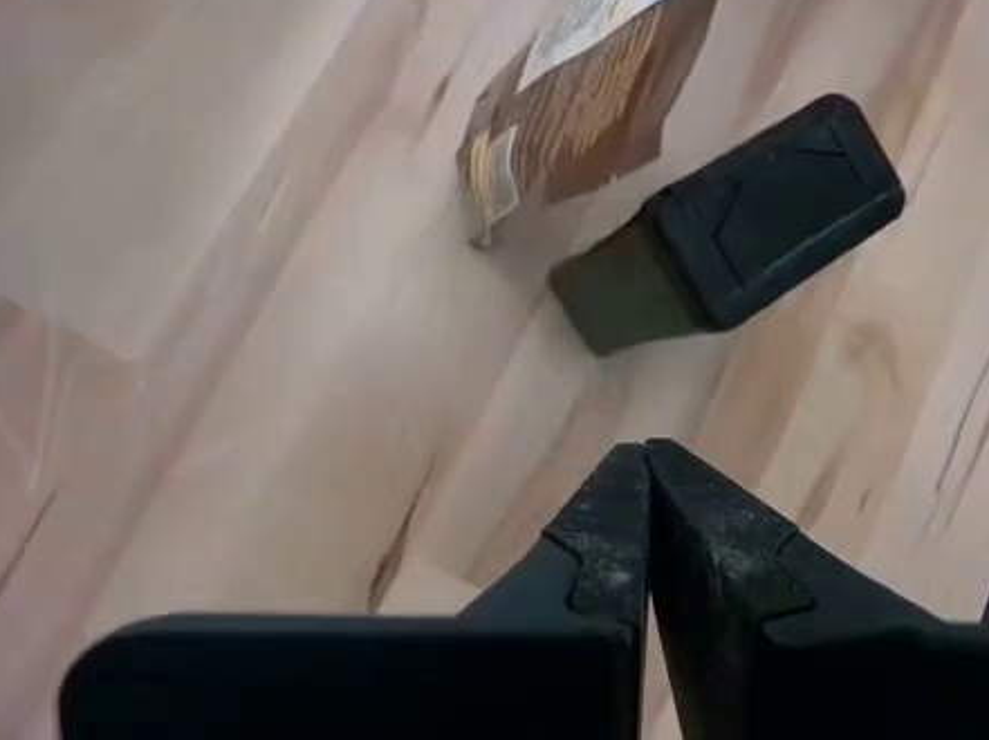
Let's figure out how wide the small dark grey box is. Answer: About 31mm.
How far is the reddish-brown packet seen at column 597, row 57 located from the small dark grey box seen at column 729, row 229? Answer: It's about 42mm.
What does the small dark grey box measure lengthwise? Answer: 96mm, roughly.
